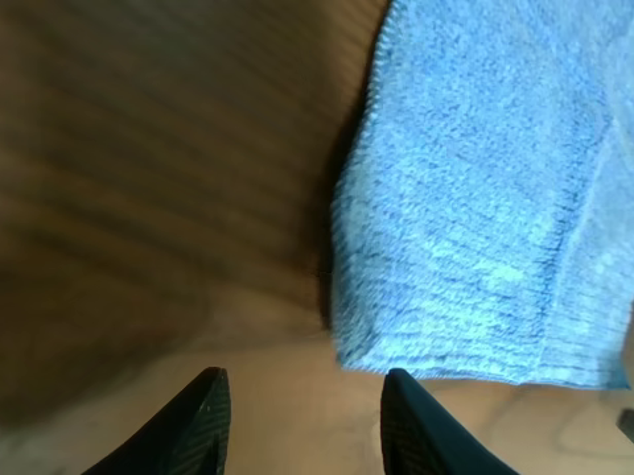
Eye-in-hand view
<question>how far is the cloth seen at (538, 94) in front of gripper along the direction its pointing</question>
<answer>11.8 centimetres</answer>
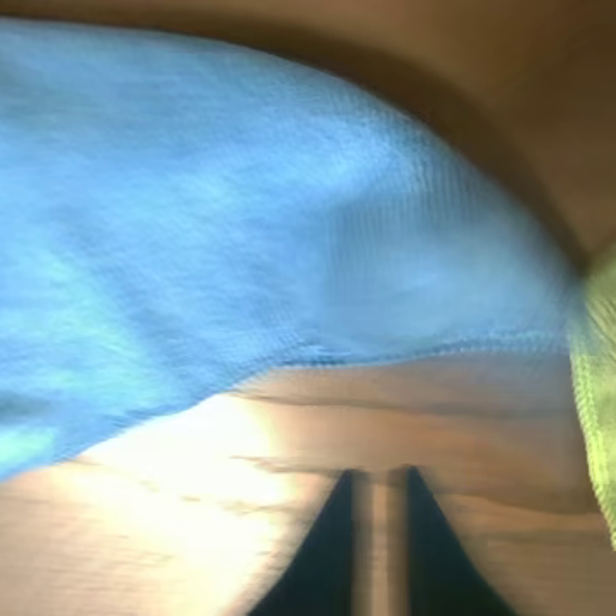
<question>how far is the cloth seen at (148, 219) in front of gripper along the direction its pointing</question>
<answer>7.5 centimetres</answer>
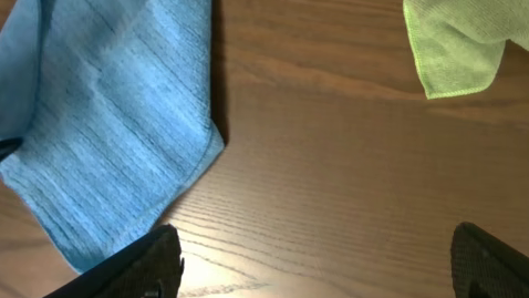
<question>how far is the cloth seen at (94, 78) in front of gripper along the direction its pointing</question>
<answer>25.3 centimetres</answer>
